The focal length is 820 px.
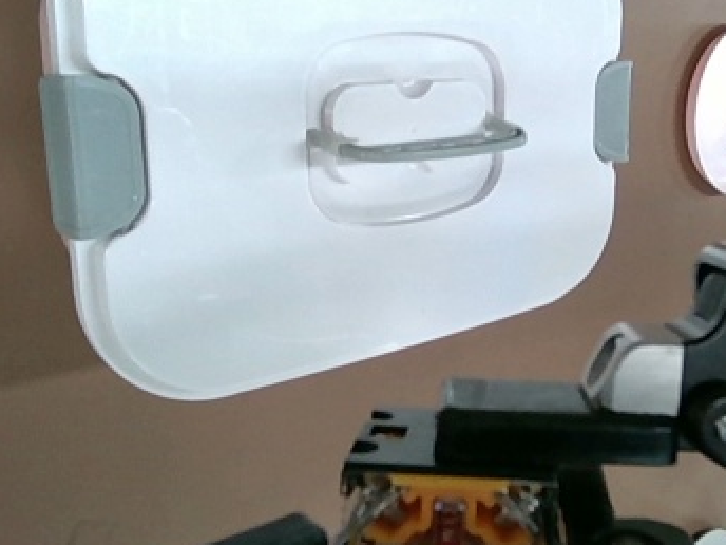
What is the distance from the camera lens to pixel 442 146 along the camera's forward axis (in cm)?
41.9

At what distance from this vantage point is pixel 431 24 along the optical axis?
0.415m

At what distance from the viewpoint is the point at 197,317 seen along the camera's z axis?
1.253ft

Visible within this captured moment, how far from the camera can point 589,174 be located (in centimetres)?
50.4

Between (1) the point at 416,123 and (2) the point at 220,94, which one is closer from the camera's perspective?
(2) the point at 220,94

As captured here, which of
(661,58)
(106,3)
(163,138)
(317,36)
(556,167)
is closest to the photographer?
(106,3)

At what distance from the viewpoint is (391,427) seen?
0.486ft

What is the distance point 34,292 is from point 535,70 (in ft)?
1.022

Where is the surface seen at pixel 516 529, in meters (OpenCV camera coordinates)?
(0.024, 0.039, 0.127)

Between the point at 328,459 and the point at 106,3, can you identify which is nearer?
the point at 106,3

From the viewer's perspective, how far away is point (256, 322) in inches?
15.72

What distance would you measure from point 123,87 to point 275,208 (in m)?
0.087

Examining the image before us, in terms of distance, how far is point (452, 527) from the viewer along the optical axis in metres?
0.128

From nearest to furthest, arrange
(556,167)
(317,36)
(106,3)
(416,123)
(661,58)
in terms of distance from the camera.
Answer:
(106,3)
(317,36)
(416,123)
(556,167)
(661,58)

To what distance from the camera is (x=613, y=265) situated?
0.767 m

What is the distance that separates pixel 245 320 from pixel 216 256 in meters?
0.035

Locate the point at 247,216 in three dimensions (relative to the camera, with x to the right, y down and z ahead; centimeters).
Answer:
(-5.1, -2.6, 38.4)

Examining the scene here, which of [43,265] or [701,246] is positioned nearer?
[43,265]

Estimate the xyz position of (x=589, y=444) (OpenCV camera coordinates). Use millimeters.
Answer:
(39, 30, 139)

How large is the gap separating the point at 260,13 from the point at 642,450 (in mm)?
282

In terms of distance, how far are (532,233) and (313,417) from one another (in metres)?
0.228

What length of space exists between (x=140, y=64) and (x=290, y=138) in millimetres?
75

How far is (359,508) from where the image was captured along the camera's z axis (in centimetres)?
13.4
